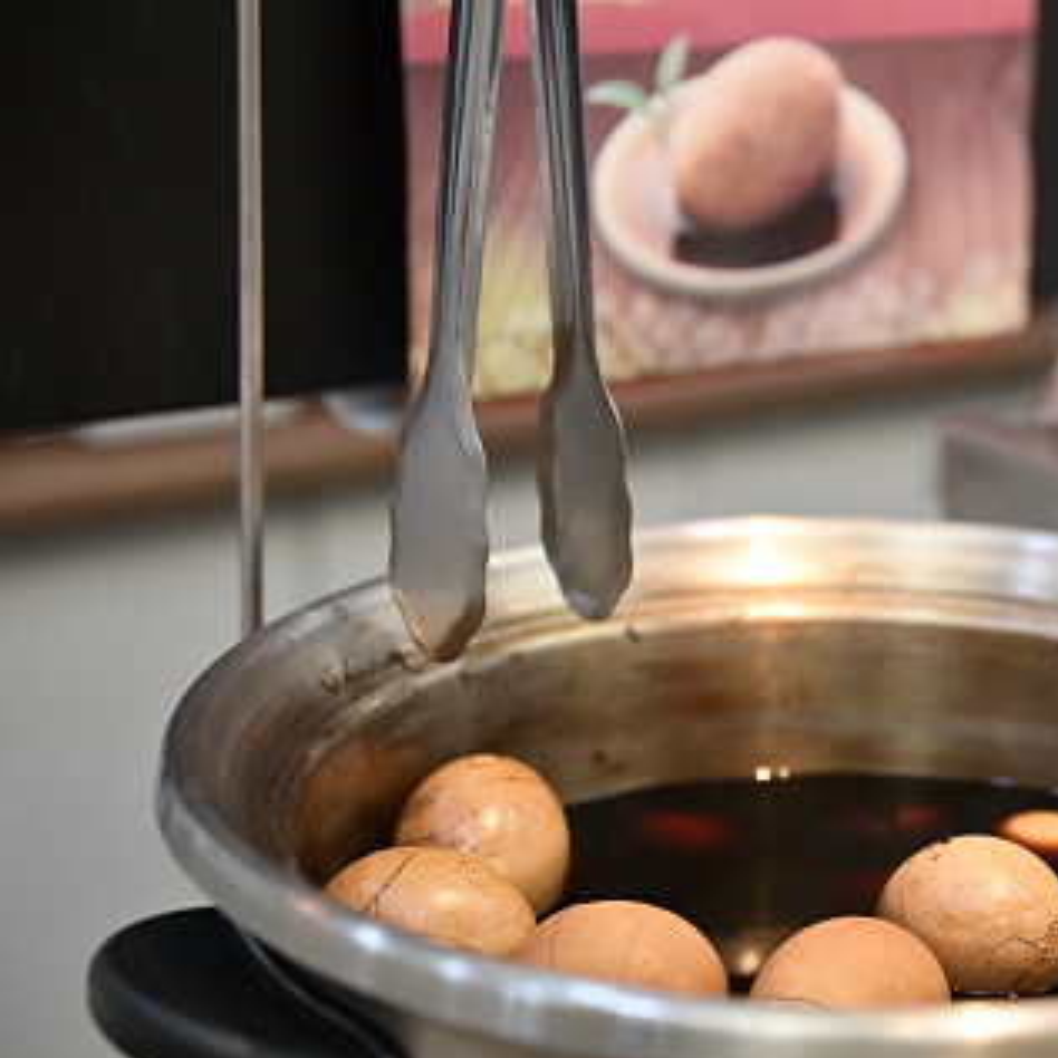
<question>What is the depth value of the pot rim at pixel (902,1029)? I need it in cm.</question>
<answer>75.9 centimetres</answer>
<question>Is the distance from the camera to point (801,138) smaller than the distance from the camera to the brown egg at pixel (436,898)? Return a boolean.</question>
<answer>false</answer>
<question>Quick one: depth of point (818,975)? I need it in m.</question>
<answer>0.887 metres</answer>
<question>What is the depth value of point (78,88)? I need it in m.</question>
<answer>1.194 metres</answer>
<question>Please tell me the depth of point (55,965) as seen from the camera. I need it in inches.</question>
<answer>50.6 inches</answer>
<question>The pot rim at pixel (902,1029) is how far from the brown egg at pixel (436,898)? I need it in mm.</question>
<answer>213 millimetres</answer>
